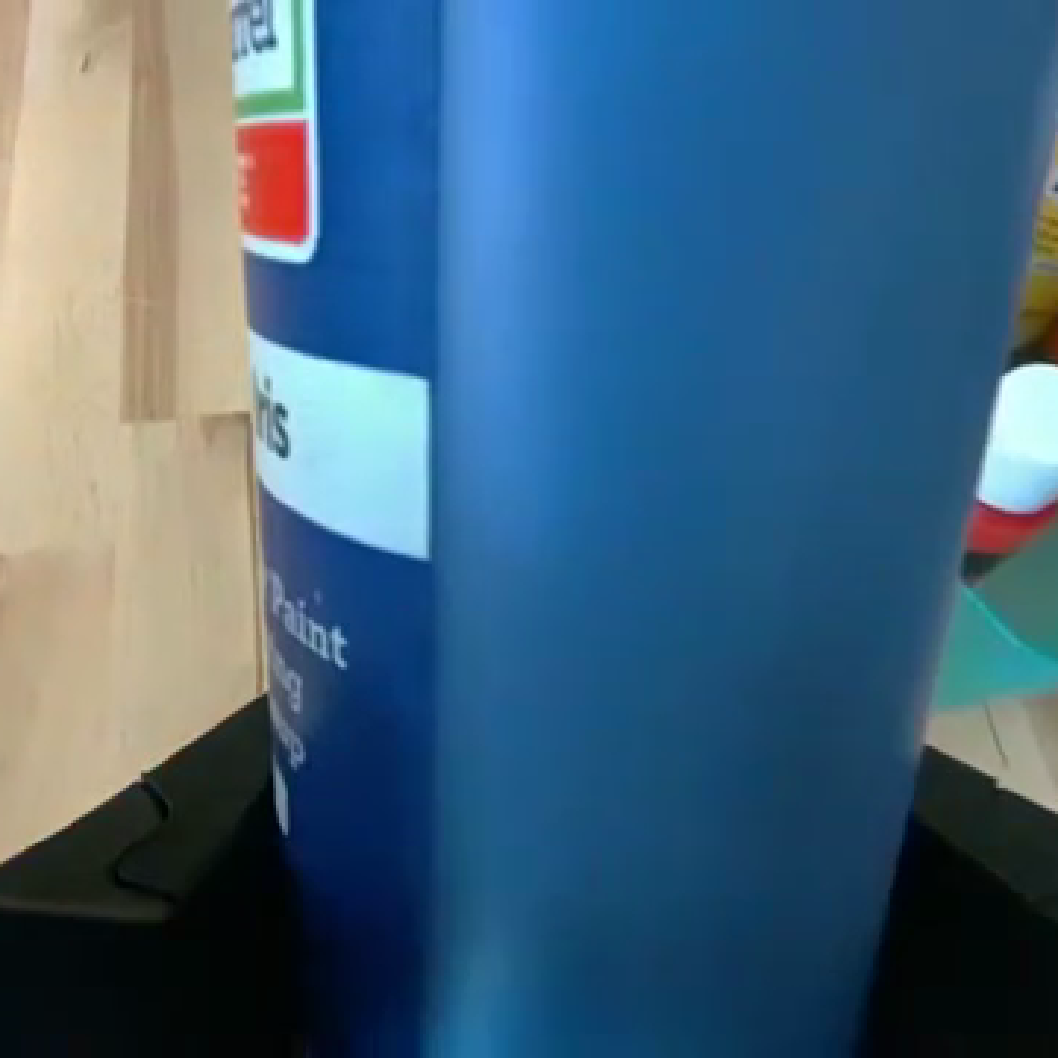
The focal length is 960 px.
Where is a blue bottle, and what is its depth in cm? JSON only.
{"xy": [636, 224], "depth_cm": 4.4}
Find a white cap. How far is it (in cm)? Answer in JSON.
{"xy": [1053, 436], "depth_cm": 20.3}
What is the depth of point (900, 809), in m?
0.065
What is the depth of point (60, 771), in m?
0.262
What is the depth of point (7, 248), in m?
0.345
